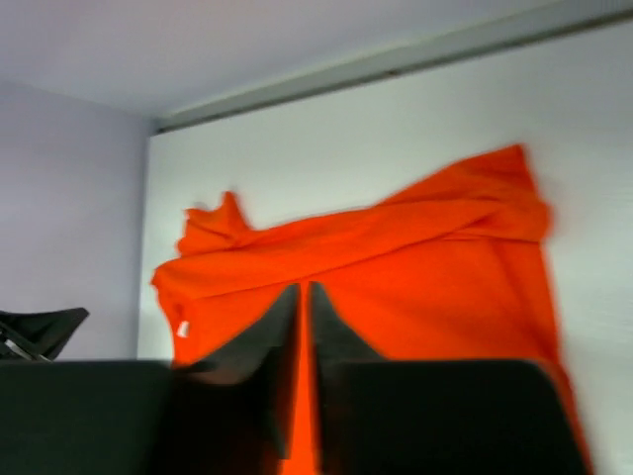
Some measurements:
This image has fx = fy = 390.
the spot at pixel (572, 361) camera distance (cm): 28.3
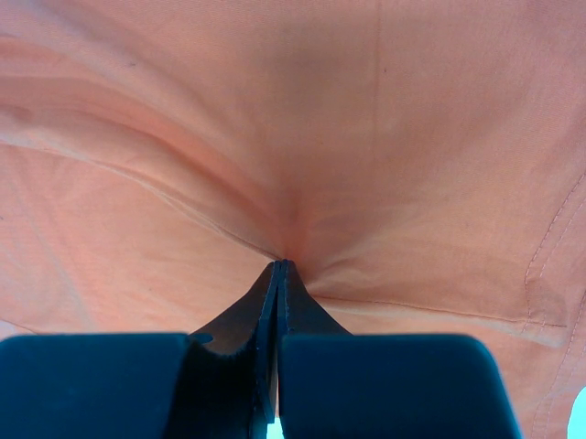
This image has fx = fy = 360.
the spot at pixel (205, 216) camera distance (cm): 20.3
